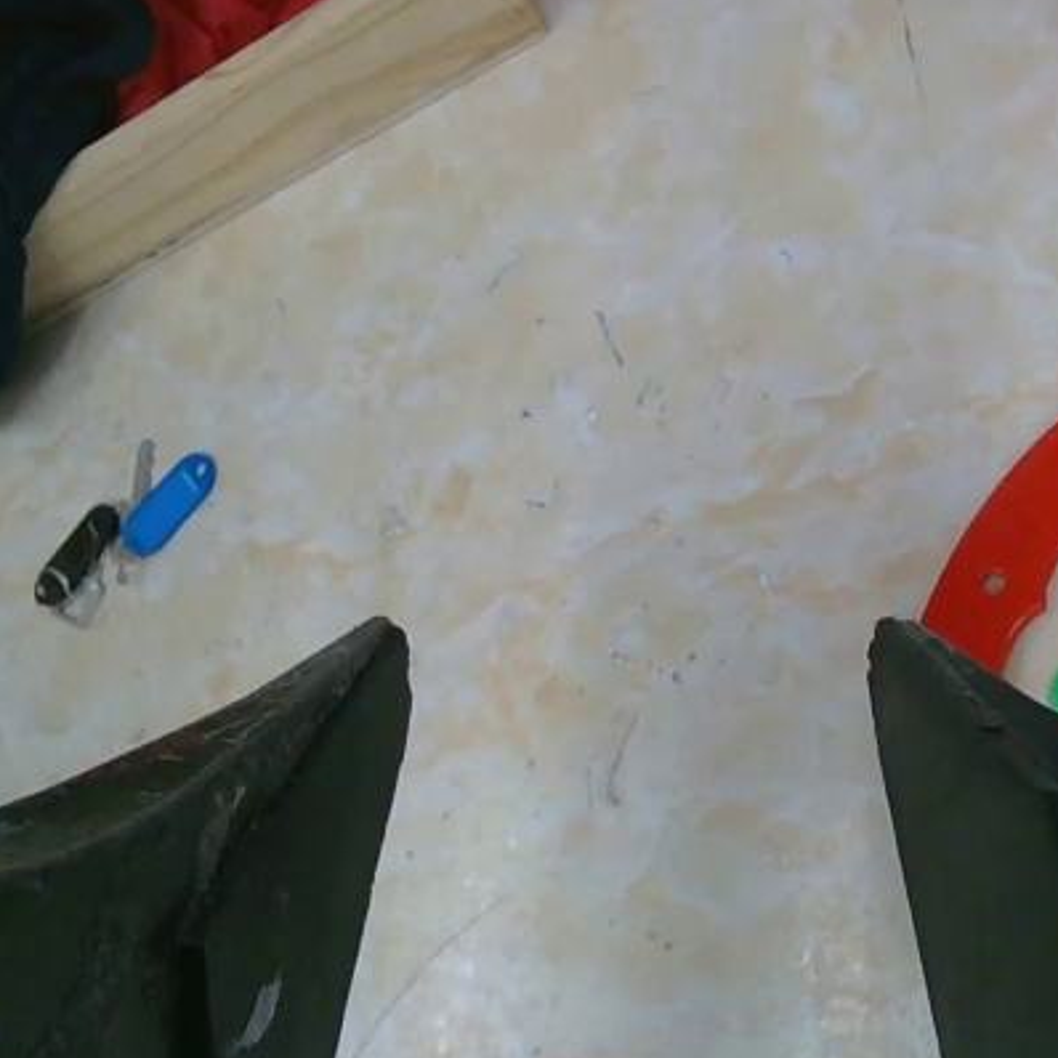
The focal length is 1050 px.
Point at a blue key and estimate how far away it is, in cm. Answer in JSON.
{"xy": [160, 514], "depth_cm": 40.8}
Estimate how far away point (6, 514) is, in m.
0.448
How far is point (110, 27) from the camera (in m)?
0.380
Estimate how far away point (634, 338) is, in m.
0.357
